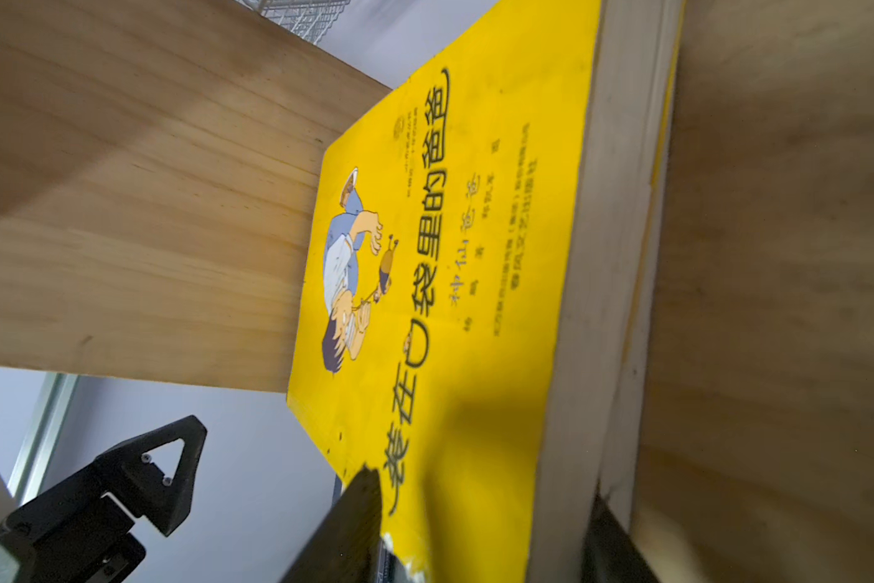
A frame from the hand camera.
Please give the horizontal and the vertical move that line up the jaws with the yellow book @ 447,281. Left 0.4 cm / up 3.4 cm.
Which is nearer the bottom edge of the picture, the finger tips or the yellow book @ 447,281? The finger tips.
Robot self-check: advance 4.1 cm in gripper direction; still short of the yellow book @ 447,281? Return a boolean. False
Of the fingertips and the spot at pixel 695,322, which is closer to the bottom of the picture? The fingertips.
